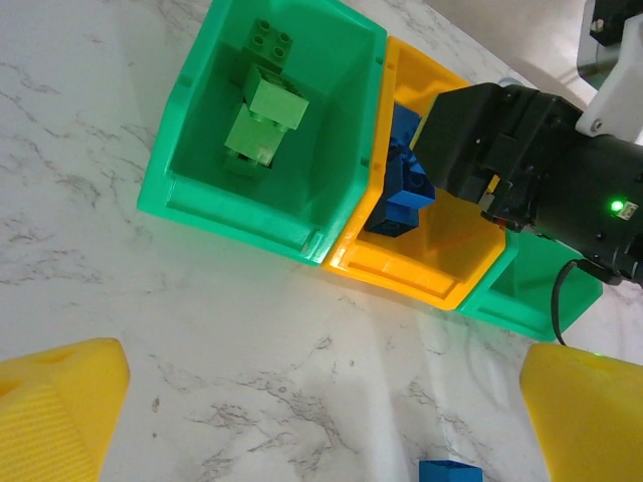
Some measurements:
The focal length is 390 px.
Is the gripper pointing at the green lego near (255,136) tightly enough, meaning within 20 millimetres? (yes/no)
No.
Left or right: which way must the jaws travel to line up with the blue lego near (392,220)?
Right.
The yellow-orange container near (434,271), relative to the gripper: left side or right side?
Right.
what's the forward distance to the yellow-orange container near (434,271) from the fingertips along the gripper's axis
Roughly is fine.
Approx. 0.17 metres.
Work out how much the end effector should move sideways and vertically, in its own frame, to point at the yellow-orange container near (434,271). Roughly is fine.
Right 0.08 metres / down 0.09 metres.
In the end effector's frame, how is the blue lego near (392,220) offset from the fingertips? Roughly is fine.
Right 0.05 metres / down 0.06 metres / forward 0.20 metres.
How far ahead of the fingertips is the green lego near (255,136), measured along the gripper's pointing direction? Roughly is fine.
Approx. 0.18 metres.
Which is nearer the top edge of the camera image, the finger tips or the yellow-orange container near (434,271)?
The yellow-orange container near (434,271).
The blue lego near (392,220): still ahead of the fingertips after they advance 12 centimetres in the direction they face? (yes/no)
Yes.
